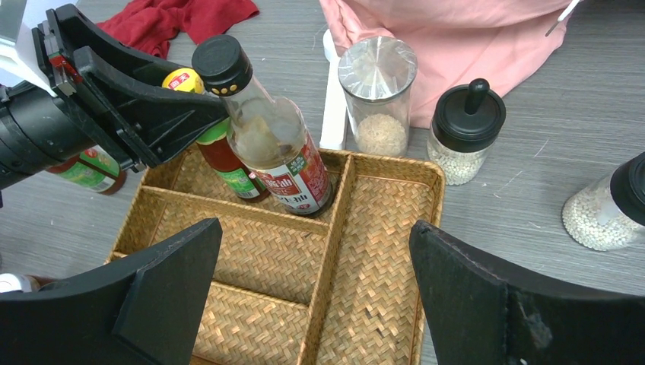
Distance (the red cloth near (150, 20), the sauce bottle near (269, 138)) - 45 cm.
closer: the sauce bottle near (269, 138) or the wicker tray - The sauce bottle.
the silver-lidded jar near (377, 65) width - 6 cm.
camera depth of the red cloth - 54 cm.
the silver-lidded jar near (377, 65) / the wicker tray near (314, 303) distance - 23 cm.
